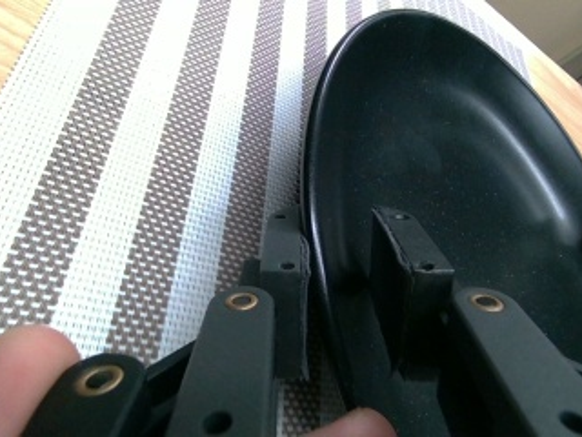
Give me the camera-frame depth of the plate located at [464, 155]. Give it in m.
around 0.191 m
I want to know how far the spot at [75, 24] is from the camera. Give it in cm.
around 11.3 cm
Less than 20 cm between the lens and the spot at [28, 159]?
yes
